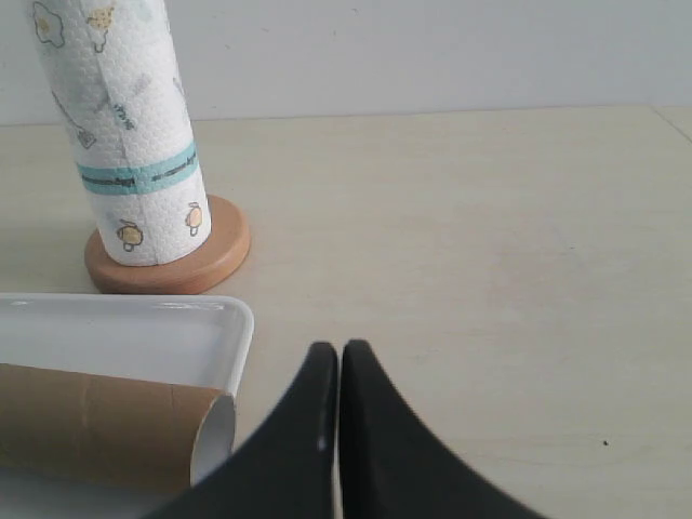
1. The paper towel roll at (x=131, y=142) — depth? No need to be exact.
The camera is 0.33 metres from the paper towel roll at (x=131, y=142).
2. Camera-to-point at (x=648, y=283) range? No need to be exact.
Roughly 0.38 metres from the viewpoint.
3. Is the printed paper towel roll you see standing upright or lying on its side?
The printed paper towel roll is standing upright.
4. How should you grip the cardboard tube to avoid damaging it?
Grip it gently around its sides, since squeezing a hollow tube too hard could crush it.
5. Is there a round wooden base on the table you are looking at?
Yes, there is a round wooden base on the table.
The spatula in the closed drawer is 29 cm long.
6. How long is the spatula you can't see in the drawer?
The spatula is 29 cm long.
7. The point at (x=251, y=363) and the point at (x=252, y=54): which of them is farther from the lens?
The point at (x=252, y=54), I'd say.
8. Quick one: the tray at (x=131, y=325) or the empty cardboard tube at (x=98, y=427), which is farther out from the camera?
the tray
